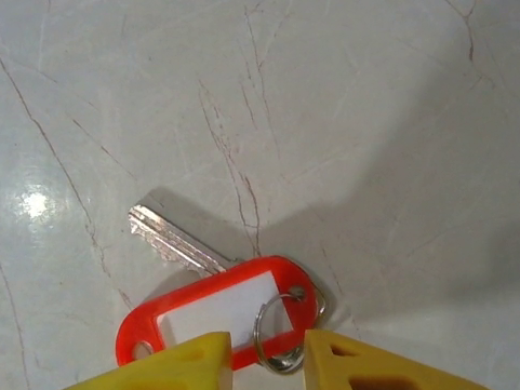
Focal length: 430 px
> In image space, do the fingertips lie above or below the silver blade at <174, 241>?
below
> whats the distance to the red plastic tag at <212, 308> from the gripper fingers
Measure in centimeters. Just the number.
1.7
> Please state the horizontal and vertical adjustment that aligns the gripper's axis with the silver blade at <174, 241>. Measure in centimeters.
left: 2.3, then up: 1.6
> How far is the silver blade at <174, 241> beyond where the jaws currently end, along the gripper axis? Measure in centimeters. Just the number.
2.1
